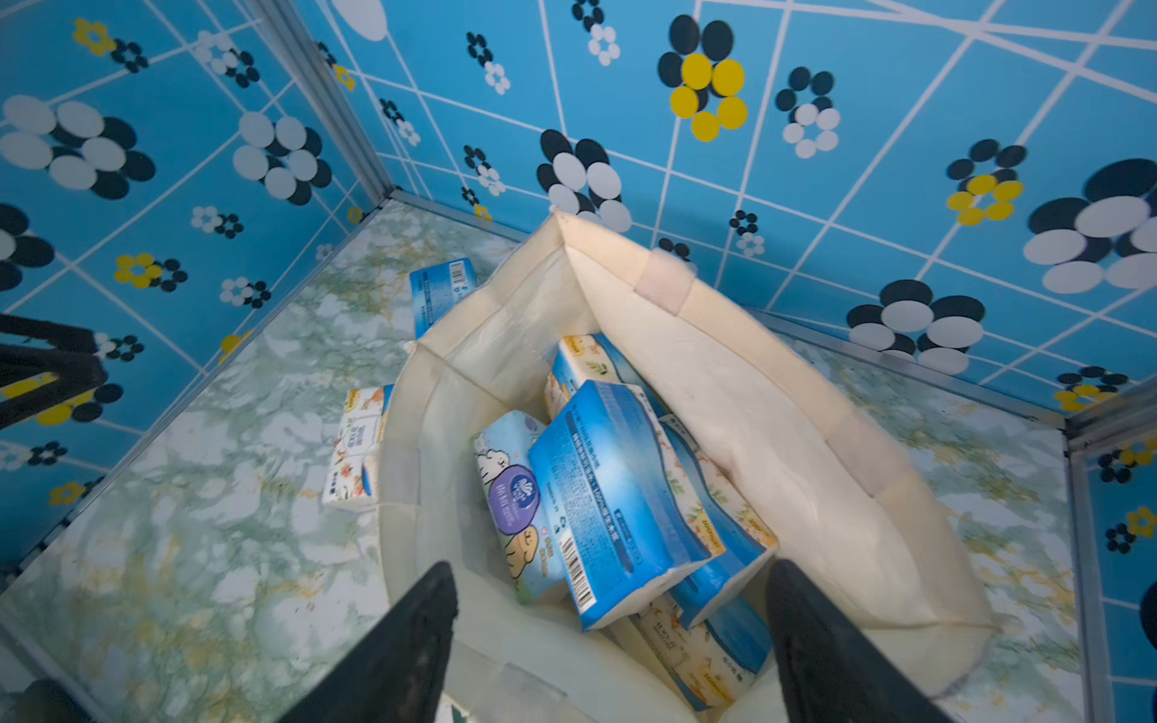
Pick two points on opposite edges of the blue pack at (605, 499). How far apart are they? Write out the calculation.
True size ≈ 9.3 cm
Edge pixels: (550, 524), (666, 473)
Size in the image = sqrt((666 - 550)^2 + (524 - 473)^2) = 127 px
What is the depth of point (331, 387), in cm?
58.0
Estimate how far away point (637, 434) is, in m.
0.295
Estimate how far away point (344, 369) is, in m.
0.593
